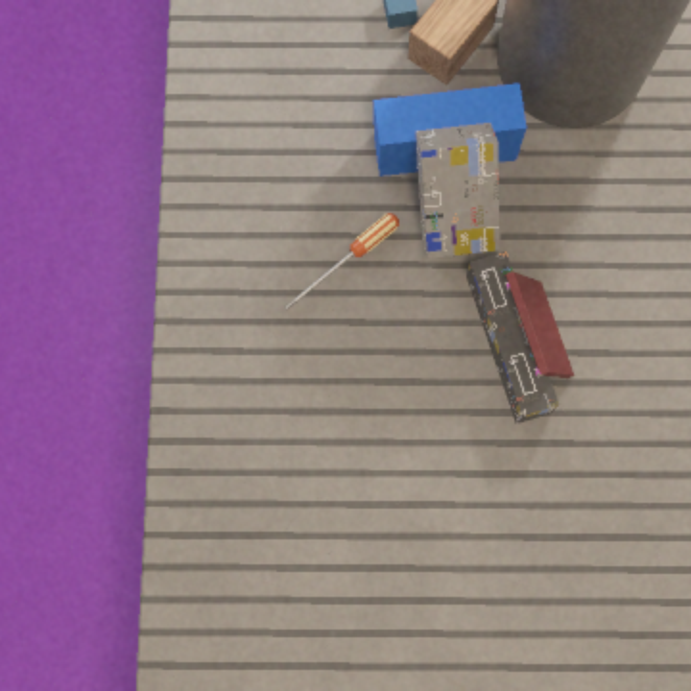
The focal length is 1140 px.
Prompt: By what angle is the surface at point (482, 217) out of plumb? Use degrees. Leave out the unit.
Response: 40

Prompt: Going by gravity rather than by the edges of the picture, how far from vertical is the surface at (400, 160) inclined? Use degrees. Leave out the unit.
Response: 0

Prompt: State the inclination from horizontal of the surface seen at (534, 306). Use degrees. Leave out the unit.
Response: 62

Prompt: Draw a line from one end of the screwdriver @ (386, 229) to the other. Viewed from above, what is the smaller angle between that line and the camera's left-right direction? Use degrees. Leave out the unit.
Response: 41

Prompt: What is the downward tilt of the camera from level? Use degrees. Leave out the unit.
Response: 77

